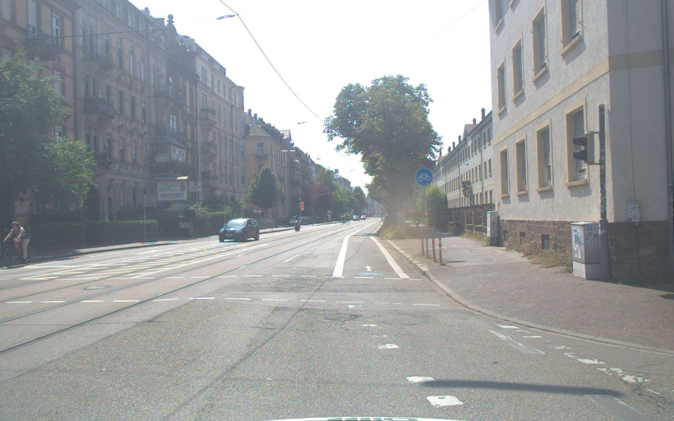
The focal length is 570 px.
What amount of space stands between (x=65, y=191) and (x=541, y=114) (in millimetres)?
20940

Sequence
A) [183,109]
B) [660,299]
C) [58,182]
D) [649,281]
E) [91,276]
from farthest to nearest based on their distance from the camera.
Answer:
[183,109] > [58,182] > [91,276] > [649,281] > [660,299]

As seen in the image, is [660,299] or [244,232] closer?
[660,299]

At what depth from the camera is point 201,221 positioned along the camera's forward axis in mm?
47177

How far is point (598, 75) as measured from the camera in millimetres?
11541

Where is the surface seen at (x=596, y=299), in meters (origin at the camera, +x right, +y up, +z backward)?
(4.27, -1.47, -9.52)

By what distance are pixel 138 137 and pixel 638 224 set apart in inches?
1809

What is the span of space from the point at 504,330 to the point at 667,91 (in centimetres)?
584

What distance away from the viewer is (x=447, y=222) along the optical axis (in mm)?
39587

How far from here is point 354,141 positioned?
176 ft

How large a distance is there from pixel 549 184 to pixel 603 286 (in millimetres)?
6106

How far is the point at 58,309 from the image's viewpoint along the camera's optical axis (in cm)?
1045

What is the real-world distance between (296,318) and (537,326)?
3.55m

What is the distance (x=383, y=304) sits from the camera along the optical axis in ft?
33.1

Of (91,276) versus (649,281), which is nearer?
(649,281)

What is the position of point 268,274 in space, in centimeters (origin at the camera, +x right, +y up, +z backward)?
(-199, -171, -1515)

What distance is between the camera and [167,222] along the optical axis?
1783 inches

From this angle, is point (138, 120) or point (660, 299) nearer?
point (660, 299)

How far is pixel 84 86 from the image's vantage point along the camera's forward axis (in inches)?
1611

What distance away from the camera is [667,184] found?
10.6 meters

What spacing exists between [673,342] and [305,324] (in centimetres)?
477

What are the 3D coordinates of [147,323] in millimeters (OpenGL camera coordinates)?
(-2854, -1627, -8301)

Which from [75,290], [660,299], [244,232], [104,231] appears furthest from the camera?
[244,232]
